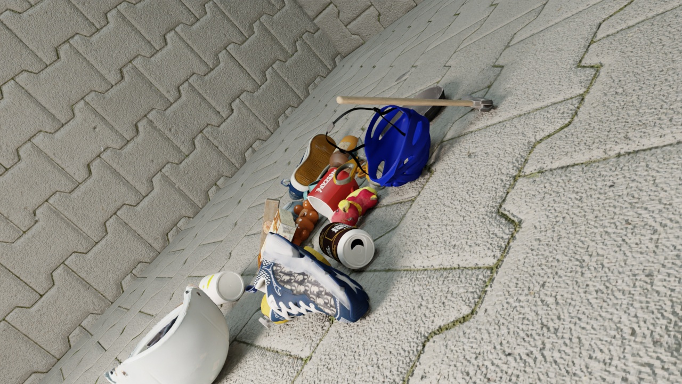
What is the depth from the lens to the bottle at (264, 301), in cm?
93.8
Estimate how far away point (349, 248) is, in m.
0.881
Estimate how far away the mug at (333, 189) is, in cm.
117.4
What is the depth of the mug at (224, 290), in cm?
126.5
